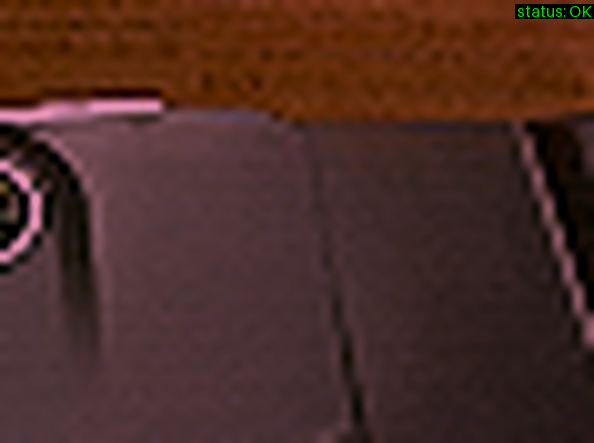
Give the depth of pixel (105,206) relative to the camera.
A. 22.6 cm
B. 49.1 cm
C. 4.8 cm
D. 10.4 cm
B. 49.1 cm
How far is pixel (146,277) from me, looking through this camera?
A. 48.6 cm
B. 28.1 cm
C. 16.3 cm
A. 48.6 cm
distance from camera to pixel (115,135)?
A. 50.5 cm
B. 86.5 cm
A. 50.5 cm
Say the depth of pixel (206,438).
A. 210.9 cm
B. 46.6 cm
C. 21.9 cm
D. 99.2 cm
B. 46.6 cm
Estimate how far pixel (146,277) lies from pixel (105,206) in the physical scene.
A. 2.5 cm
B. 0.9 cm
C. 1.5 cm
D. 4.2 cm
D. 4.2 cm
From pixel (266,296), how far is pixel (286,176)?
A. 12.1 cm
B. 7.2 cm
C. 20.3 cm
B. 7.2 cm
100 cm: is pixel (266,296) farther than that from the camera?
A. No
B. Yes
A. No
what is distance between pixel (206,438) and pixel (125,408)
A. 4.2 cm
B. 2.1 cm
A. 4.2 cm
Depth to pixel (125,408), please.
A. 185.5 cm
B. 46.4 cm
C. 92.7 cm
B. 46.4 cm
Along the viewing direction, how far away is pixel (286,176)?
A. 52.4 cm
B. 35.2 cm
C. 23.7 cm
A. 52.4 cm
